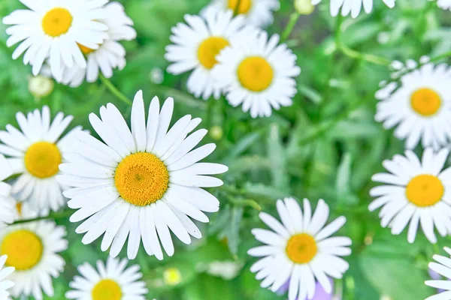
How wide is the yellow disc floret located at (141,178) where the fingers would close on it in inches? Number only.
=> 0.8
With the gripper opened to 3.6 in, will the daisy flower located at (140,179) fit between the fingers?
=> yep
